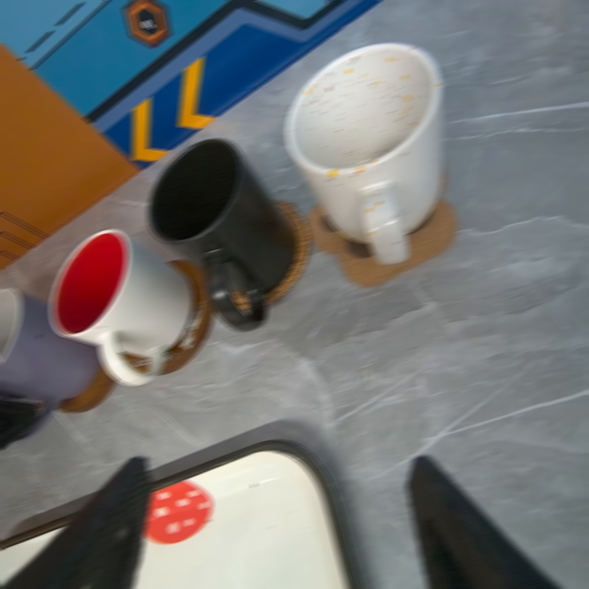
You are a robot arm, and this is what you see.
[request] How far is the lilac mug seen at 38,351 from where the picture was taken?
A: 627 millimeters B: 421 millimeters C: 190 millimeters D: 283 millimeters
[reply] D
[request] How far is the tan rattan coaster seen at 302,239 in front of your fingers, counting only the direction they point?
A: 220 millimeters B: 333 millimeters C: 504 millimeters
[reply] A
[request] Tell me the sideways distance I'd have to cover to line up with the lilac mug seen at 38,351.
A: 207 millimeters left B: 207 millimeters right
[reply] A
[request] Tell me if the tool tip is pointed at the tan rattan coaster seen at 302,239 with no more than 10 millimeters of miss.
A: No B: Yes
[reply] A
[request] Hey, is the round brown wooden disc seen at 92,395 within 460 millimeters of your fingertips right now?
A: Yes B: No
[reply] A
